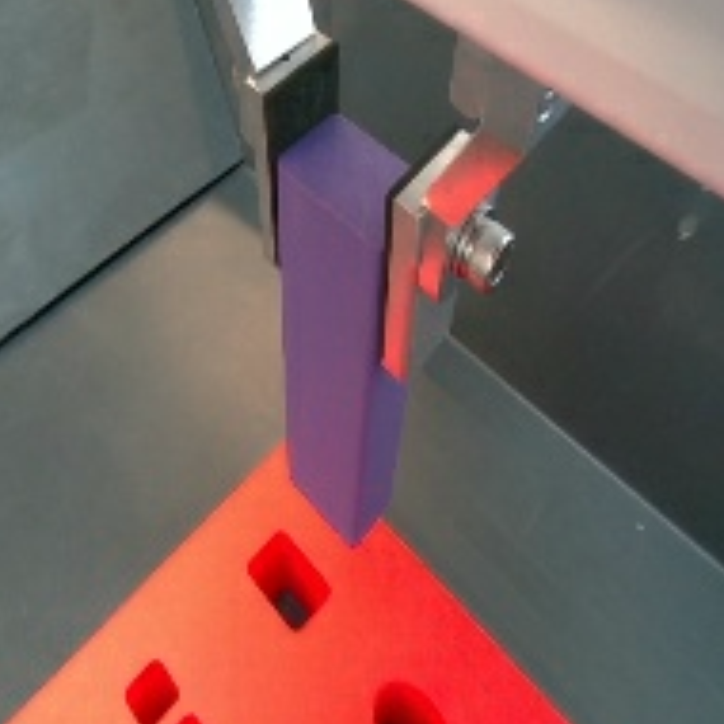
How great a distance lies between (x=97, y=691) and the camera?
0.24 m

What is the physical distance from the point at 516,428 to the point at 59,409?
11.63 inches

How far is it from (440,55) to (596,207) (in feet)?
0.39

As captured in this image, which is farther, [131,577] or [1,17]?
[1,17]

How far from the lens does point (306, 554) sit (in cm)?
27.8

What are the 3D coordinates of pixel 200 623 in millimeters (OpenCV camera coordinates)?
(-73, 88, 258)

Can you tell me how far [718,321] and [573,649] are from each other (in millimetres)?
146

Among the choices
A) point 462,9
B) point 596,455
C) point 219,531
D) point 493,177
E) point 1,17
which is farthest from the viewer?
point 1,17

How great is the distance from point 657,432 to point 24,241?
1.382 feet

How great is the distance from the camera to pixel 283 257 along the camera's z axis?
147 mm

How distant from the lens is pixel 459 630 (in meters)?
0.26

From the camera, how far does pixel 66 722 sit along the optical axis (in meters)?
0.23

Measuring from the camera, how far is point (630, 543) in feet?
1.14

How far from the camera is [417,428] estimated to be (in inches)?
15.00

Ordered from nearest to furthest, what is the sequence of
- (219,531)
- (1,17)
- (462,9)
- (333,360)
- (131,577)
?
1. (462,9)
2. (333,360)
3. (219,531)
4. (131,577)
5. (1,17)

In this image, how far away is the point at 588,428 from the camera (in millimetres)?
374

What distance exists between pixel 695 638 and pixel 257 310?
0.31m

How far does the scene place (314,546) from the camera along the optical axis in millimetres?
280

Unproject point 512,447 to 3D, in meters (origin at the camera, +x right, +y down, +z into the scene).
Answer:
(0.094, 0.041, 0.378)

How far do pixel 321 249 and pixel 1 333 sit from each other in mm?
352

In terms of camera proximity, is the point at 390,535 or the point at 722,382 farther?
the point at 722,382

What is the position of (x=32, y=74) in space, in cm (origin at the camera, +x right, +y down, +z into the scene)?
(-23.7, -15.6, 41.9)

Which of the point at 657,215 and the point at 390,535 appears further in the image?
the point at 657,215
